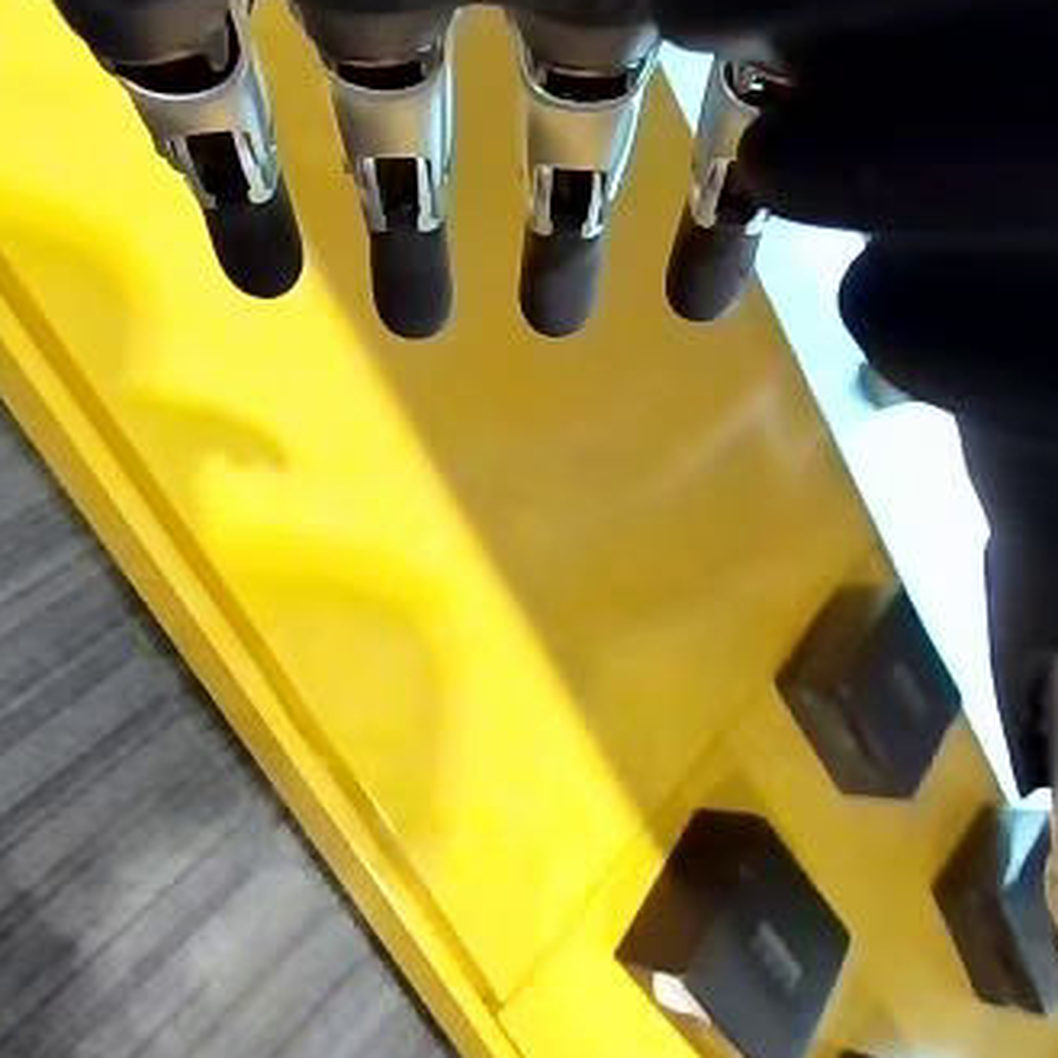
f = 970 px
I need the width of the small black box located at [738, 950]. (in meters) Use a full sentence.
From the image, the width of the small black box located at [738, 950] is estimated at 0.105 m.
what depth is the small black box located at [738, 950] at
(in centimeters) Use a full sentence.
Relative to the camera, the small black box located at [738, 950] sits at a depth of 46.7 cm.
